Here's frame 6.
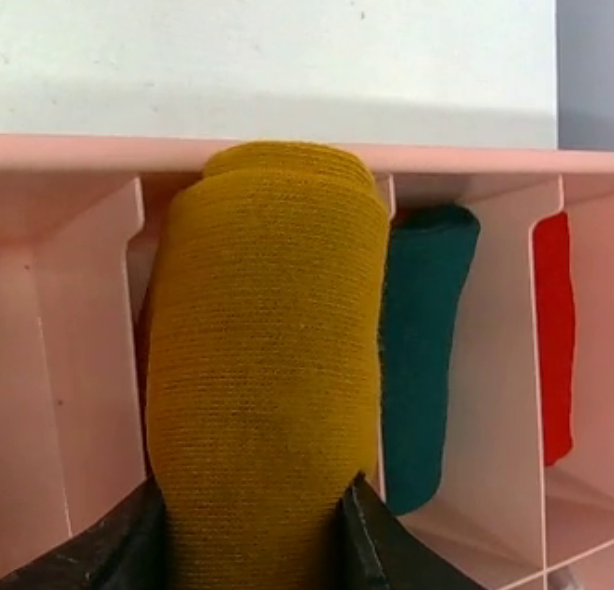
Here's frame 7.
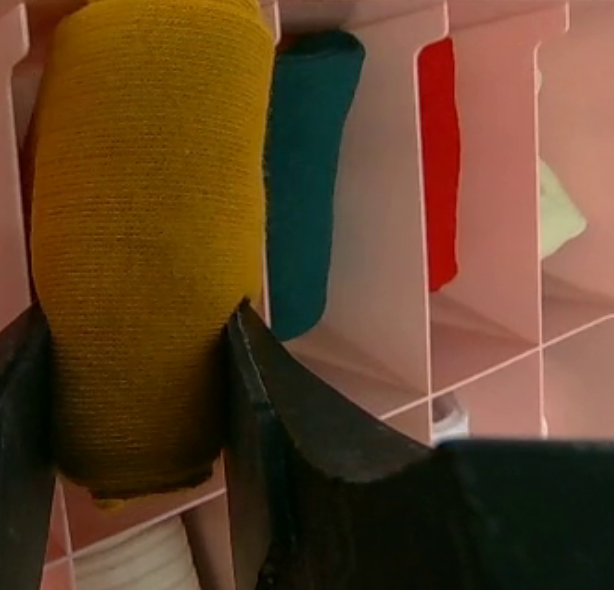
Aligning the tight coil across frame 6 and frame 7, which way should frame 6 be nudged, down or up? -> up
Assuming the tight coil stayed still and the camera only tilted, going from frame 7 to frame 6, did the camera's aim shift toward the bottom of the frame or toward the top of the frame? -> toward the top of the frame
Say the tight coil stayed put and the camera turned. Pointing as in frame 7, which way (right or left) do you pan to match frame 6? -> left
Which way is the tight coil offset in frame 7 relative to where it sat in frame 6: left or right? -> left
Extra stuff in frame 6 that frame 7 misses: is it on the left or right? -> left
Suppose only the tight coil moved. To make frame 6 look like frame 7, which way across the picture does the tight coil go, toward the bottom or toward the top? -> toward the top
